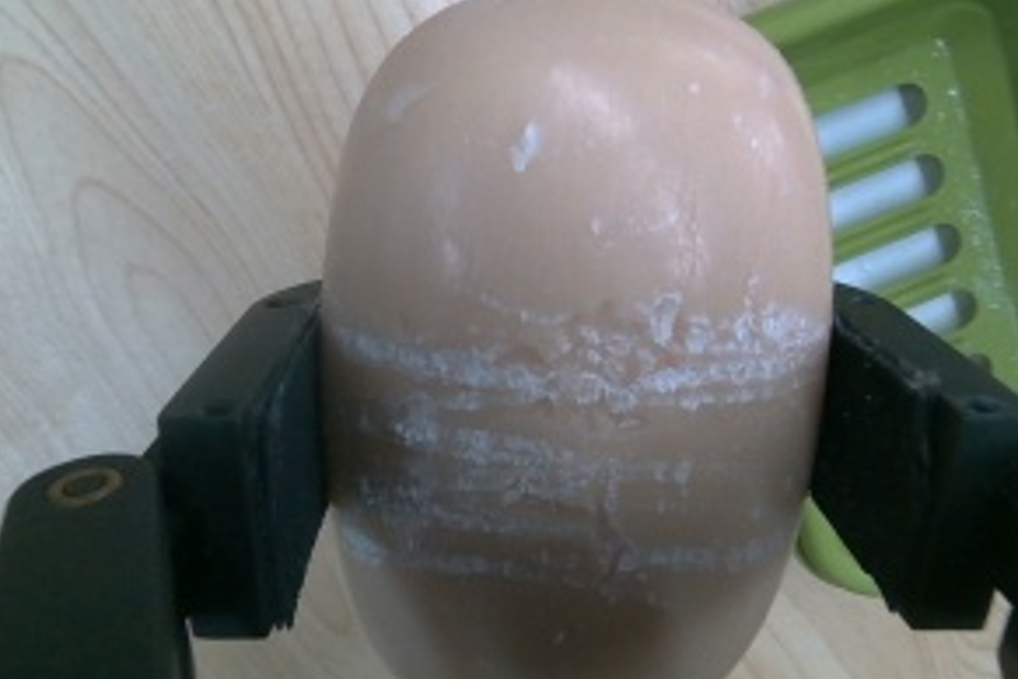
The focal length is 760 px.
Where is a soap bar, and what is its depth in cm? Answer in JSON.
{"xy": [575, 302], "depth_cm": 7.3}
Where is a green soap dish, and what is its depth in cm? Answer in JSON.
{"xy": [998, 239], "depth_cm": 18.4}
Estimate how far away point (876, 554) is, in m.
0.080
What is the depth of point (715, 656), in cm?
8.8
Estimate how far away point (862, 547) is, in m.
0.083
